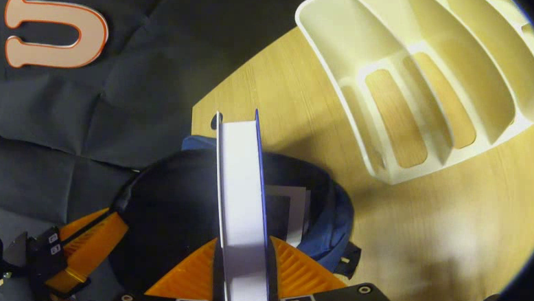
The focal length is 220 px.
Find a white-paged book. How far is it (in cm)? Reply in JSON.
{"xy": [238, 135], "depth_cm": 15.6}
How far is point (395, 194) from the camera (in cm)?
25.1
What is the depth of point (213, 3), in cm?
35.4
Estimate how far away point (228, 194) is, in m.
0.141
